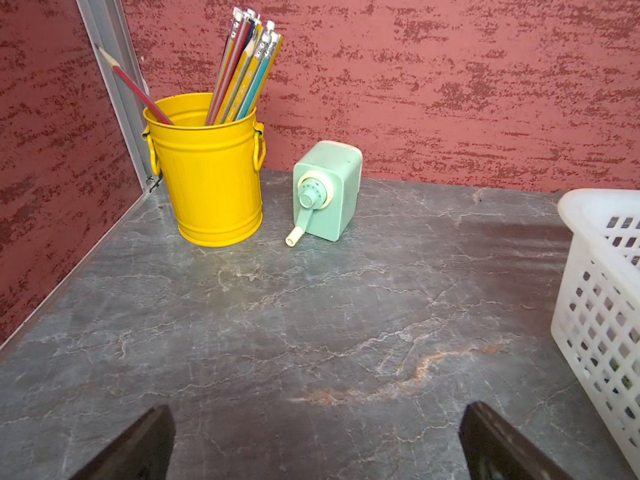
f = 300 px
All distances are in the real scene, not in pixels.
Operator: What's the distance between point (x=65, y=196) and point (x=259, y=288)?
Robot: 24.8 cm
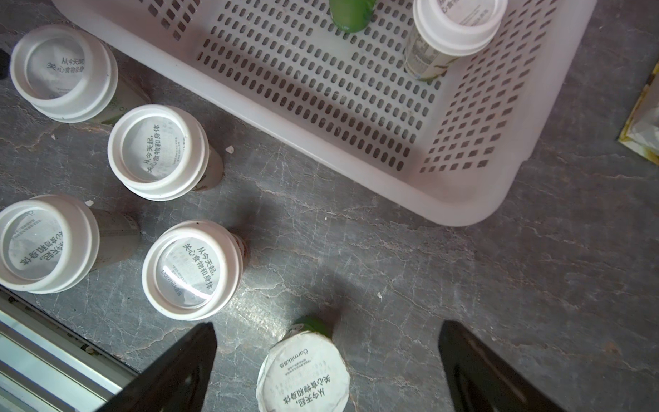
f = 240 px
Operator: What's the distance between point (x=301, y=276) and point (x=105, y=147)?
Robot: 25.2 cm
